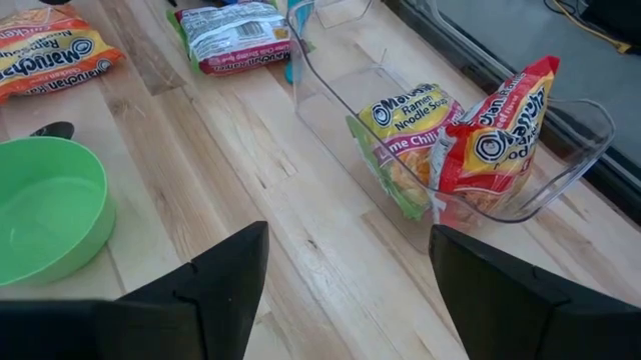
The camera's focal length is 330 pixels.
### How far should I advance the hand so its fingertips are level with the packet at (56, 54)?
(a) 261 mm
(b) 423 mm
(c) 99 mm
(d) 160 mm
a

### sideways and vertical correction to aim the gripper at the packet at (56, 54)?
(a) 282 mm left / 63 mm down
(b) 282 mm right / 63 mm down
(c) 282 mm right / 63 mm up
(d) 282 mm left / 63 mm up
d

